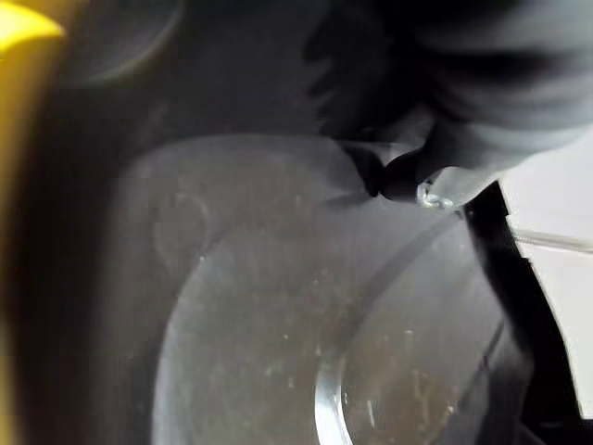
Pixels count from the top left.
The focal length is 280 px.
the point at (x=466, y=296) distance from viewpoint: 4.7 inches.
measured depth of the point at (x=219, y=313): 2.6 inches.
farther object (the point at (x=236, y=32) | the point at (x=287, y=295)): The point at (x=287, y=295).
